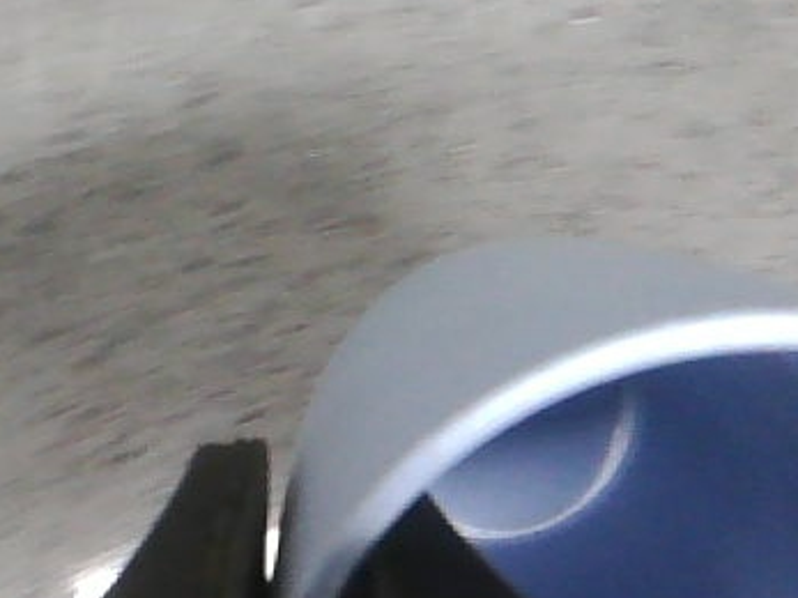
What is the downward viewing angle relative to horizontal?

72°

